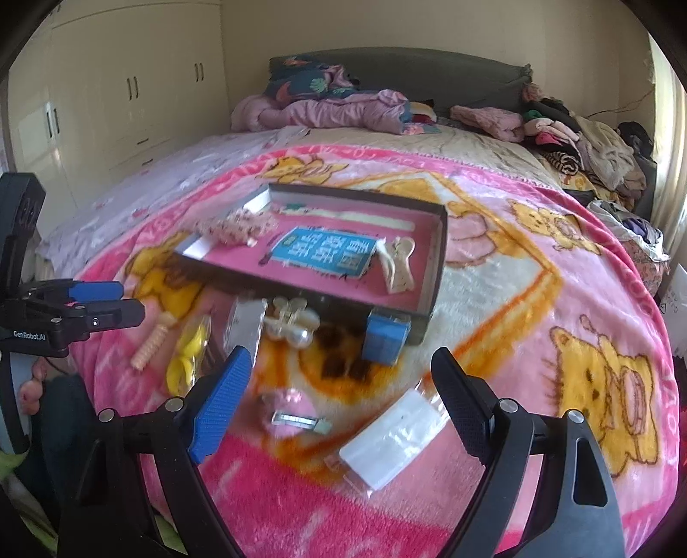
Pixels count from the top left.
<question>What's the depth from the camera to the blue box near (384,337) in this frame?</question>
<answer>It's roughly 0.187 m from the lens.</answer>
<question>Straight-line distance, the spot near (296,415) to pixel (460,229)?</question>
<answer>About 0.350 m.</answer>
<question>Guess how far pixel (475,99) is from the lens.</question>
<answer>Depth: 1.388 m.</answer>
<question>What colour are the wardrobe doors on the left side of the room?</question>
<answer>The wardrobe doors are white or cream.</answer>
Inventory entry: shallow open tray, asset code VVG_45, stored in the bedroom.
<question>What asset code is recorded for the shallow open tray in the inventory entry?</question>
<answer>The recorded asset code is VVG_45.</answer>
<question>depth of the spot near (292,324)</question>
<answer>Around 0.215 m.</answer>
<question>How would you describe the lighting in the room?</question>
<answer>The room is lit well enough for the objects to be seen clearly.</answer>
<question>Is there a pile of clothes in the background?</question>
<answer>Yes, there is.</answer>
